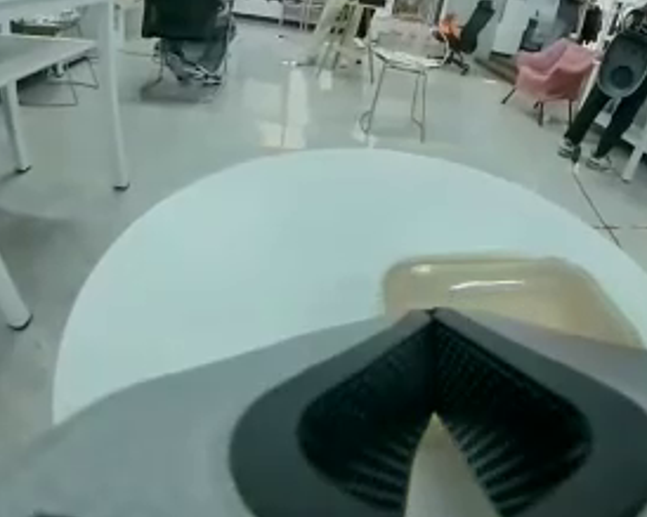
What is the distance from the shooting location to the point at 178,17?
66.98 inches

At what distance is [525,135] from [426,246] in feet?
8.36

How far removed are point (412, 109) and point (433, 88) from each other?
0.78 metres

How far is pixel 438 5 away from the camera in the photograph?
152.62 inches

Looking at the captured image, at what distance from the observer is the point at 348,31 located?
2.69 m

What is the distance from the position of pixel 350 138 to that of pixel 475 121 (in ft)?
3.78

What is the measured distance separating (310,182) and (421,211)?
0.410 ft

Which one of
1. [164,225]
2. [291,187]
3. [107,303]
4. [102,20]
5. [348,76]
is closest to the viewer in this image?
[107,303]

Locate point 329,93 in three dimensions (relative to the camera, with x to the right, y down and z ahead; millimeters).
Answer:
(4, -1203, 2460)

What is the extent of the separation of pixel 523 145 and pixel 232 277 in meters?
2.45

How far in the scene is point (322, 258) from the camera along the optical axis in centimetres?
33.0

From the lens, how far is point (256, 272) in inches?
12.15

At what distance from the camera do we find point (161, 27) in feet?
5.72

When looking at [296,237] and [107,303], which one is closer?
[107,303]

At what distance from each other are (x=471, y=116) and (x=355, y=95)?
0.94 meters

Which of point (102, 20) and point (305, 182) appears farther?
point (102, 20)

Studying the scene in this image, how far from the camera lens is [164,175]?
147.4 cm

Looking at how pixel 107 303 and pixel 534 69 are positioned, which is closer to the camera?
pixel 107 303

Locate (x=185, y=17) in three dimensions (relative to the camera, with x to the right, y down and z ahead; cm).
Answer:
(-85.6, -125.9, 170.0)

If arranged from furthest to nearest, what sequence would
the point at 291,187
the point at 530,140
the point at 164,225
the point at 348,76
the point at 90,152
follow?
the point at 348,76, the point at 530,140, the point at 90,152, the point at 291,187, the point at 164,225

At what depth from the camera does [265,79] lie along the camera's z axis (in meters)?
2.50

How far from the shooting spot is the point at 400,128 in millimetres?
2095

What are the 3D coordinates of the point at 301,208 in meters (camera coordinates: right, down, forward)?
(-0.023, -0.048, 0.360)
